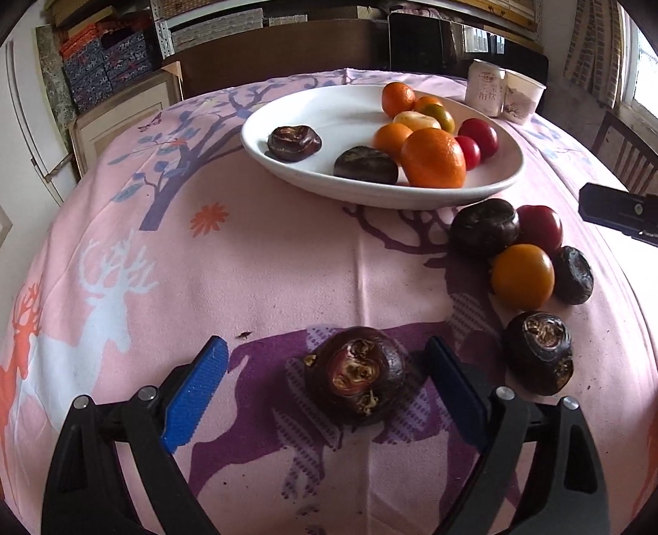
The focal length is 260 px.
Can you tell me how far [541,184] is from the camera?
0.198 metres

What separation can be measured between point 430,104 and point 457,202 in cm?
14.7

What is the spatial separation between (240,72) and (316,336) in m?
1.130

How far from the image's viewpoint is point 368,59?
0.843 meters

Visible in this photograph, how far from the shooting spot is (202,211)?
0.604ft

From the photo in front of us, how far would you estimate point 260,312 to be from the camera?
0.432 feet

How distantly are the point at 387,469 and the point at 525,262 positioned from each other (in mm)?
116

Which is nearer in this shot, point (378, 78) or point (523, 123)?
point (523, 123)

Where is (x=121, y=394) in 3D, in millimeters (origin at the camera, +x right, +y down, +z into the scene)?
(-115, 71, 100)

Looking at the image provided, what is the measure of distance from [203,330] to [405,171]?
0.146 m

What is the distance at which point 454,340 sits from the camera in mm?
117

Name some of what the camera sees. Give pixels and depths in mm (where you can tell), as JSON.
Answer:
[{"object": "wooden chair", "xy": [630, 153]}, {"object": "orange fruit", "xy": [523, 276], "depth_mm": 106}, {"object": "white oval plate", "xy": [497, 188], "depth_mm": 130}, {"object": "red plum", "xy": [542, 226], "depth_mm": 119}]

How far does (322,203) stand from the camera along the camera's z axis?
7.05 inches

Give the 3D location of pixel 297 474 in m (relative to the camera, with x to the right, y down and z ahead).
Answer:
(-0.013, 0.086, 0.084)

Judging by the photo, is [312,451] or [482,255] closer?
[312,451]

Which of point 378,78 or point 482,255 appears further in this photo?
point 378,78

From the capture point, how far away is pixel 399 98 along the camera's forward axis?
23.5cm

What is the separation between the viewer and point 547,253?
4.70 inches
